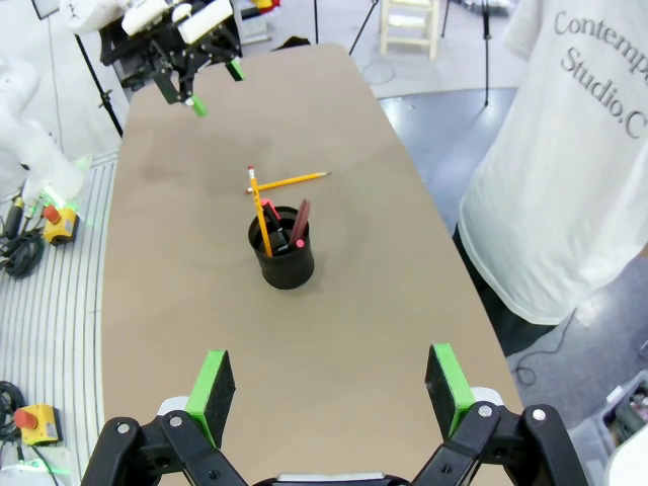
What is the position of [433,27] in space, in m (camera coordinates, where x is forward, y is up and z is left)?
(2.330, 1.697, -0.825)

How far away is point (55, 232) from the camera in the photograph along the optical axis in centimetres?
73.9

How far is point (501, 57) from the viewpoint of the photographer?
2551 mm

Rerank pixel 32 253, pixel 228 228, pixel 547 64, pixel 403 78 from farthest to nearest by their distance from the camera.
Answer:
pixel 403 78 > pixel 32 253 > pixel 228 228 > pixel 547 64

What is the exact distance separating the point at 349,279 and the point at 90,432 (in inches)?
22.93

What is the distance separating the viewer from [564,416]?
3.860 feet

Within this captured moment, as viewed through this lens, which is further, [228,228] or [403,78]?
[403,78]

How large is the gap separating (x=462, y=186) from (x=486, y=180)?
4.384 ft

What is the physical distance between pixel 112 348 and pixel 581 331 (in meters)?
1.74

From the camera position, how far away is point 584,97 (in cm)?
34.6

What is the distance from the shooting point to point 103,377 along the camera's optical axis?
481mm

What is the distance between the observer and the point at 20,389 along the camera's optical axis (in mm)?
584

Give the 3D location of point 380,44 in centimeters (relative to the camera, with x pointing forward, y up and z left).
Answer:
(261.3, 168.1, -44.8)

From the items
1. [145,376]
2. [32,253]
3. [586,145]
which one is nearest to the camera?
[586,145]

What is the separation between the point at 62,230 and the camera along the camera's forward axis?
0.74 metres

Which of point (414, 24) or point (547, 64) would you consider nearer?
point (547, 64)

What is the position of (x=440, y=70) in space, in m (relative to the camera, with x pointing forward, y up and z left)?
(2.427, 1.365, -0.871)

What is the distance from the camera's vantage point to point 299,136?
721mm

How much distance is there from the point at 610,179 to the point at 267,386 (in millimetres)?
523

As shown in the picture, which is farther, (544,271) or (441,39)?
(441,39)

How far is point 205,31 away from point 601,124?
0.50 meters

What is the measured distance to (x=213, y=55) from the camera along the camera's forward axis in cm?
49.2

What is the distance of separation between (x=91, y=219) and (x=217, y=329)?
0.56 metres
